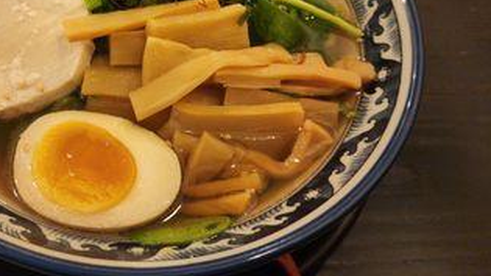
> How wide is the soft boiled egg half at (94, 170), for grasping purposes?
41 millimeters
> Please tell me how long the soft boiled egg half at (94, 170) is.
60 millimeters
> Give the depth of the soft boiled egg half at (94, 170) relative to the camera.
336 millimeters
